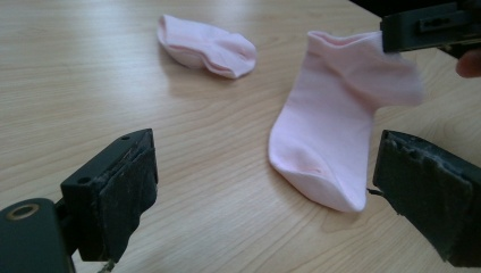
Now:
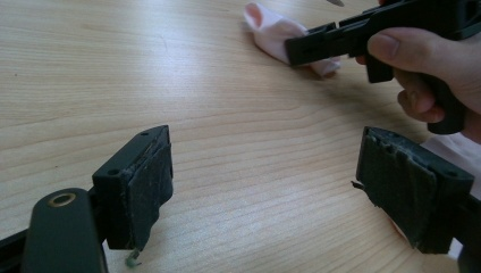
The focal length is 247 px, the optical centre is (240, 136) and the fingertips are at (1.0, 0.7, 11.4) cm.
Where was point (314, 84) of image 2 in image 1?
[220, 84]
